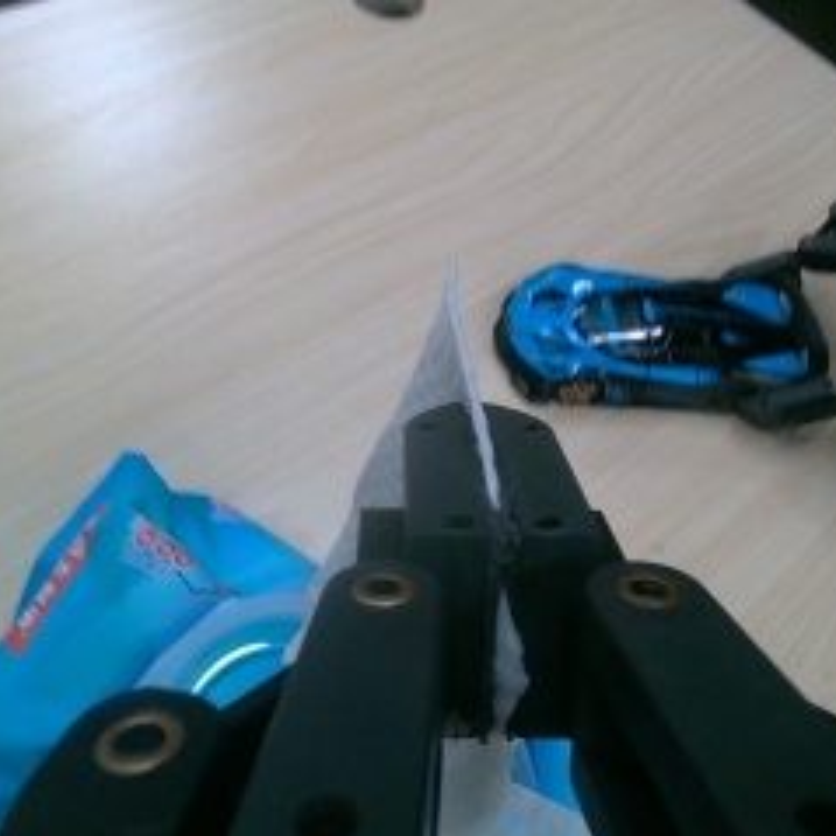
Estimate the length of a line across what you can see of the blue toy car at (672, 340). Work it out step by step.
Actual span ~ 15.5 cm
Endpoints: (498, 343), (823, 338)
Span in the image = sqrt((823 - 498)**2 + (343 - 338)**2) = 325 px
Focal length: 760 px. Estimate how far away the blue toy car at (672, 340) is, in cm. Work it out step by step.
Depth = focal length * actual span / span in the image = 760 * 15.5 / 325 = 36.2 cm
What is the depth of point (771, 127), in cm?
48.9
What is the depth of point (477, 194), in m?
0.414
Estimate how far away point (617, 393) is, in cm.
34.4
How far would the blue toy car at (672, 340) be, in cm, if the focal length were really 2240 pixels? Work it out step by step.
Depth = focal length * actual span / span in the image = 2240 * 15.5 / 325 = 106.8 cm
